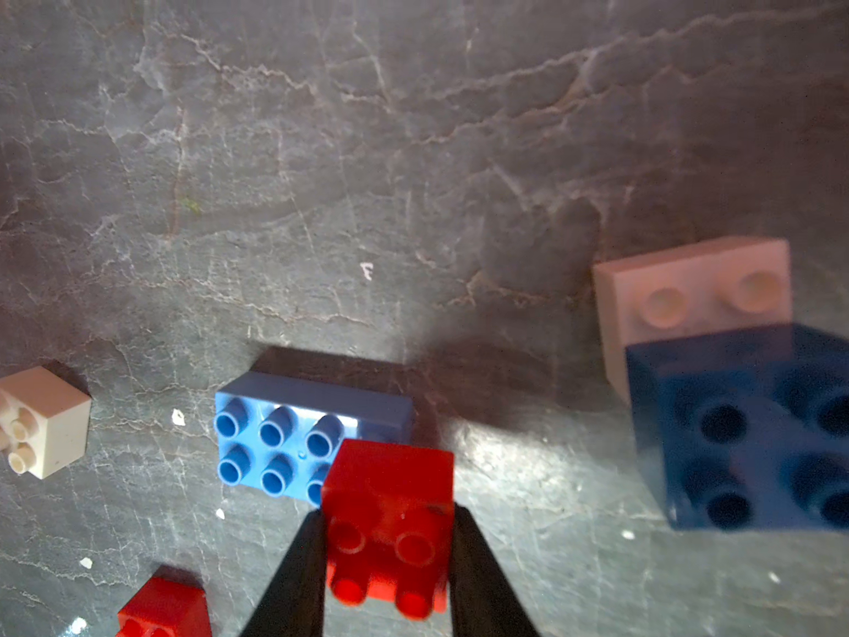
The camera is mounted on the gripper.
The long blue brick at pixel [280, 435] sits 1.6 inches from the gripper's fingertips.
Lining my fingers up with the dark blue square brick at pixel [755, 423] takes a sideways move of 2.6 inches to the right.
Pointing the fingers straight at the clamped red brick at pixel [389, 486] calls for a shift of 0.1 inches to the right and 0.6 inches up.
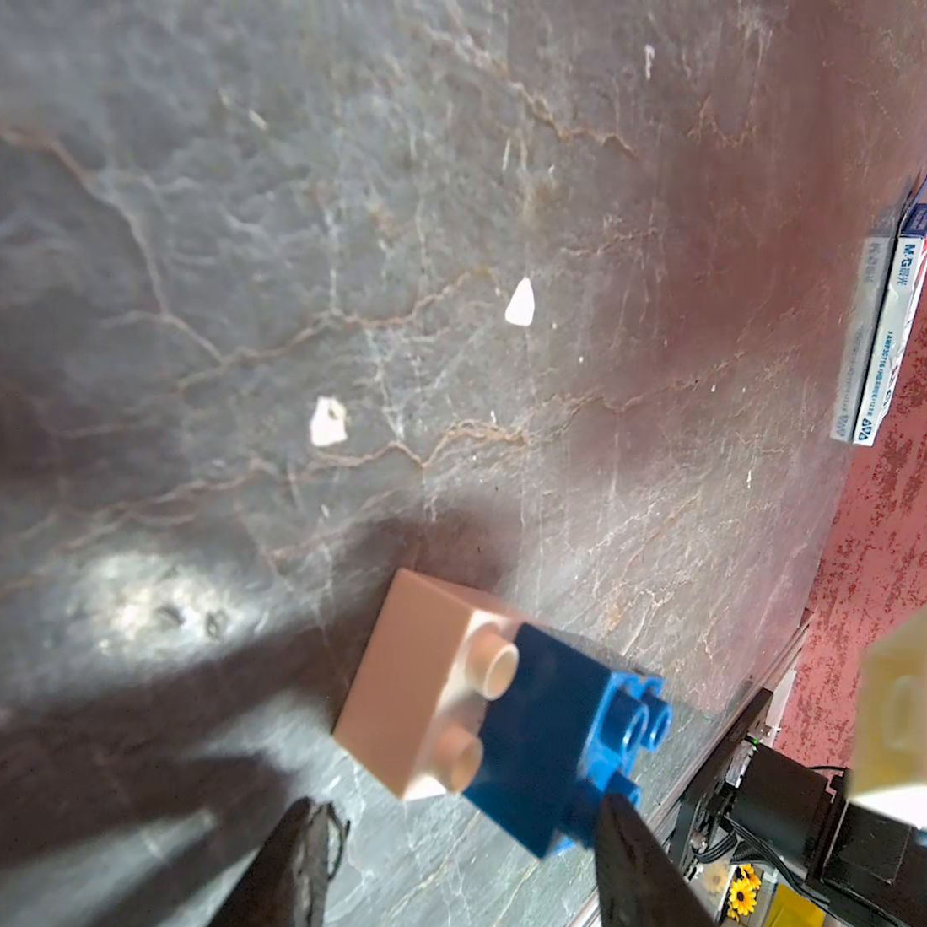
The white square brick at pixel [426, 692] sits 0.8 inches from the gripper's fingertips.
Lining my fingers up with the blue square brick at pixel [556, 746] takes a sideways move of 0.7 inches to the right.
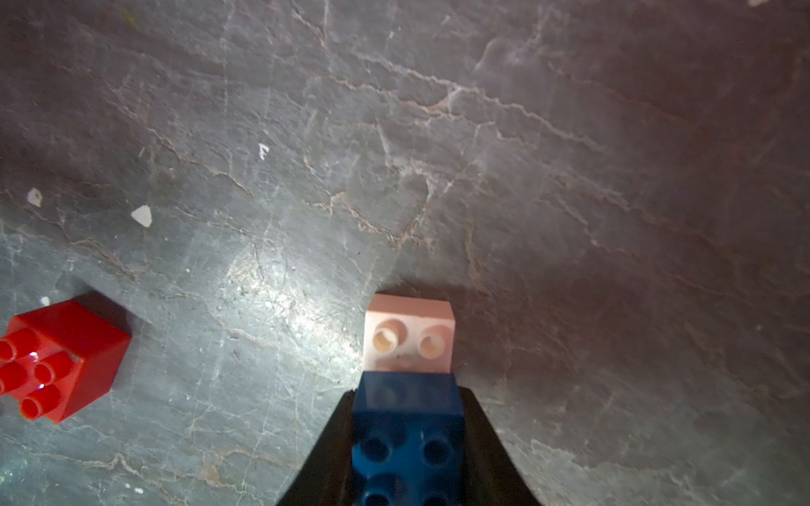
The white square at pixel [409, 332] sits 0.9 inches from the gripper's fingertips.
